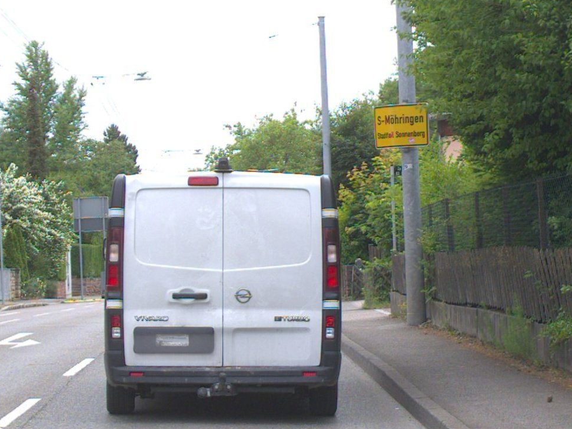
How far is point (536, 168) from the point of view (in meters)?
23.3

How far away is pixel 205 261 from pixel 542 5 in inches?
156

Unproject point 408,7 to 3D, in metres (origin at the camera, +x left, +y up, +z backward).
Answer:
(-1.27, 2.14, -21.02)

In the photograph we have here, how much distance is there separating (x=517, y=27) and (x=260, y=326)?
4.78 m

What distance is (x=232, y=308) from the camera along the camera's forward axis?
14877mm

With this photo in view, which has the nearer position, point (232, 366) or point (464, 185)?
point (232, 366)

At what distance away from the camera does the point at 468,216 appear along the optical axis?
2623cm

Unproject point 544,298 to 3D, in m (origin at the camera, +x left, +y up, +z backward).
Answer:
(-2.49, -0.81, -19.48)

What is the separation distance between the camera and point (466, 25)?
20.3 meters

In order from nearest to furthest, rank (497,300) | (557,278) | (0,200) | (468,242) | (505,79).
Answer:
(557,278) < (505,79) < (497,300) < (468,242) < (0,200)

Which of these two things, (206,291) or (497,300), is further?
(497,300)

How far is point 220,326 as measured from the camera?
14851 mm

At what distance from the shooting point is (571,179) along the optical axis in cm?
2020

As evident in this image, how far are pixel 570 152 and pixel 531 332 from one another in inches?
81.3

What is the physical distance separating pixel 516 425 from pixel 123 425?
3132 mm

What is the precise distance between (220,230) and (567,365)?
4.47 m

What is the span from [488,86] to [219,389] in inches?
279

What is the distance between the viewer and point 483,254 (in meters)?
24.3

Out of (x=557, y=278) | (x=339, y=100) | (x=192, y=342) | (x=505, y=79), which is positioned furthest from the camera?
(x=339, y=100)

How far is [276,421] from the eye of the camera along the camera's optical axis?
52.1 ft

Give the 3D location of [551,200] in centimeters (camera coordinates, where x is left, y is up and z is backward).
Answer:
(-296, 16, -2260)

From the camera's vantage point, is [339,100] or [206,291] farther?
[339,100]

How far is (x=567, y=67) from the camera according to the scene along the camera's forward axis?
56.9 ft
